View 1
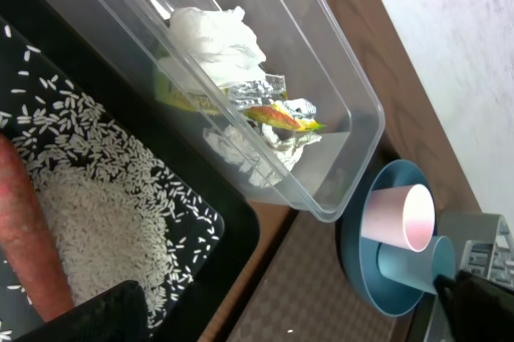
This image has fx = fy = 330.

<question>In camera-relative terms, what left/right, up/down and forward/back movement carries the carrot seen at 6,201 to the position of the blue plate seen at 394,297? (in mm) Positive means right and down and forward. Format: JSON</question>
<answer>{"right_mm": 289, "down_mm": 148, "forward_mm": 270}</answer>
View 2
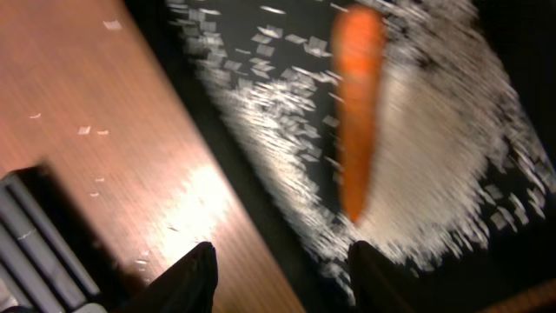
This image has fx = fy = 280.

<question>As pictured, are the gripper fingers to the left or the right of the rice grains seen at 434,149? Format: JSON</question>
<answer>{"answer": "left"}</answer>
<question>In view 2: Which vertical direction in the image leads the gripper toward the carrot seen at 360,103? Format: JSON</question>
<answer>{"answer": "up"}</answer>
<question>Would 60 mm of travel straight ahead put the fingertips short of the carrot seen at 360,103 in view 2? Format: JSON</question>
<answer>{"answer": true}</answer>
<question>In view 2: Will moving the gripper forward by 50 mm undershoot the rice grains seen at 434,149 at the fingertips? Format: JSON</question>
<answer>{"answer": true}</answer>
